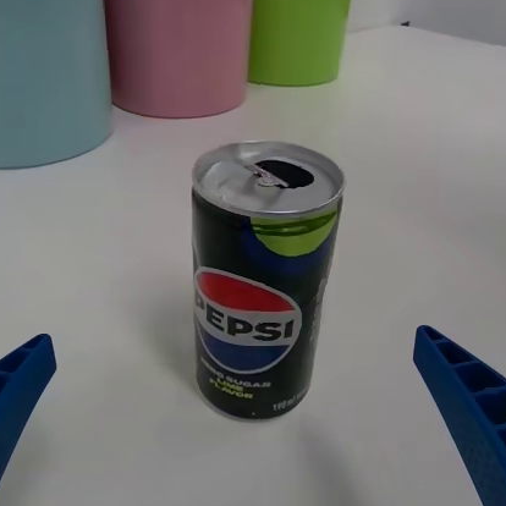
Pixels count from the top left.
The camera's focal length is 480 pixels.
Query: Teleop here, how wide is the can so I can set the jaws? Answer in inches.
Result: 1.8
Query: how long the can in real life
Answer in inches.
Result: 4.3
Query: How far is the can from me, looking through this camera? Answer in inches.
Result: 5.8
